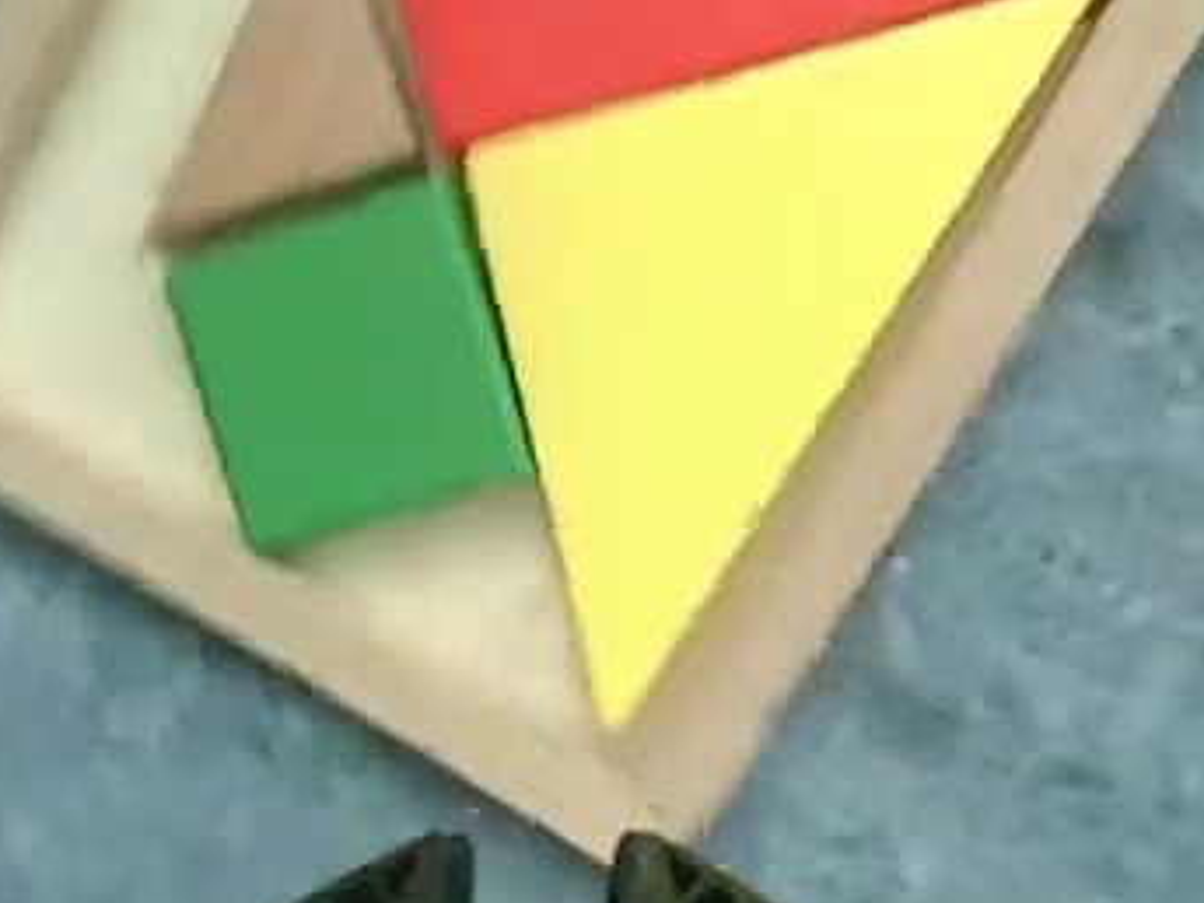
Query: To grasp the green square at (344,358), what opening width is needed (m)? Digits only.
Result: 0.034
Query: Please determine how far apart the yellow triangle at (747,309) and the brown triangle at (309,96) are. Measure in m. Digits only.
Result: 0.053
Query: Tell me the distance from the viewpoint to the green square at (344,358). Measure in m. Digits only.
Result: 0.174
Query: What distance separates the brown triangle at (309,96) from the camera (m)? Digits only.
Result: 0.173
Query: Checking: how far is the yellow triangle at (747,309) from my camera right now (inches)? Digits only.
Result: 6.6
